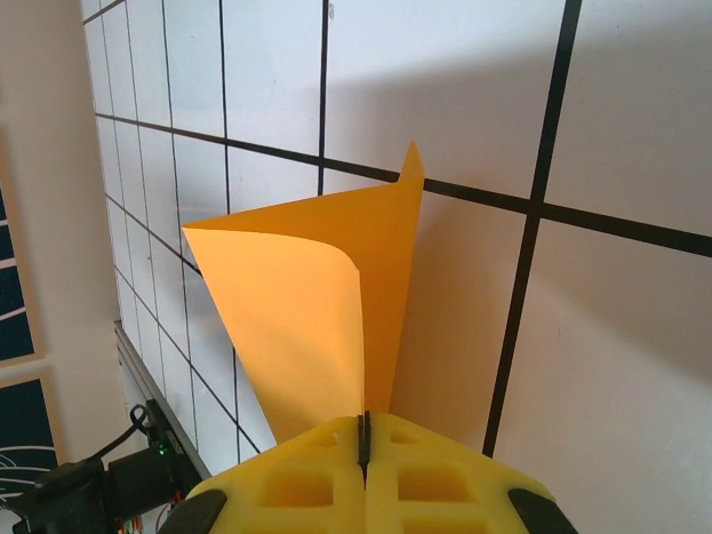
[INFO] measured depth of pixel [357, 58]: 0.16 m.
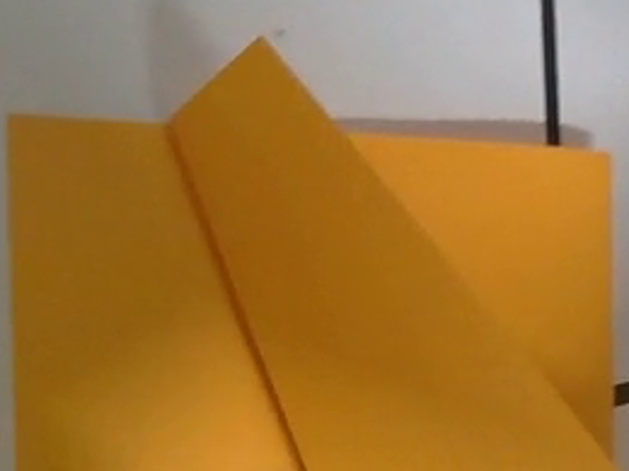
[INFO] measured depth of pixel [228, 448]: 0.12 m.
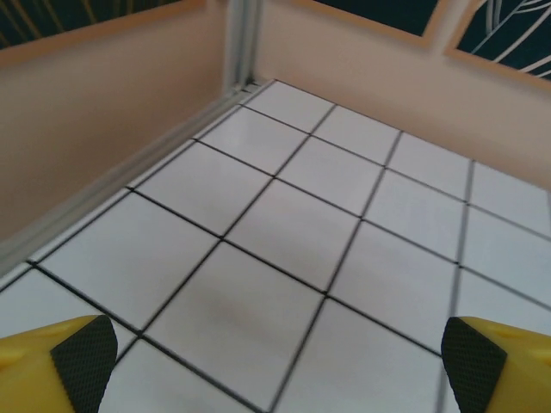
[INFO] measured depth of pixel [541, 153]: 0.43 m.
